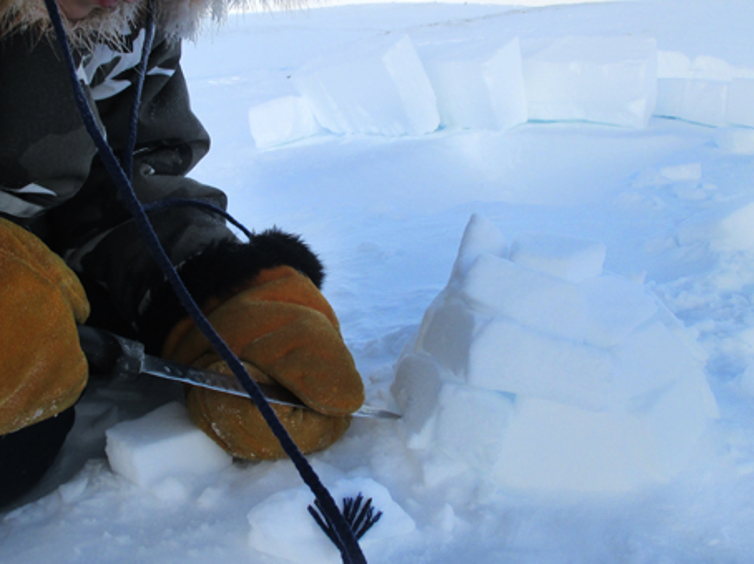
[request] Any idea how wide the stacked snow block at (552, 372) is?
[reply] 27.4 cm
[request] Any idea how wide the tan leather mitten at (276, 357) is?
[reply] 14.7 cm
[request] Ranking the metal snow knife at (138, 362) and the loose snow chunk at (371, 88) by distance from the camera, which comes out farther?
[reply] The loose snow chunk
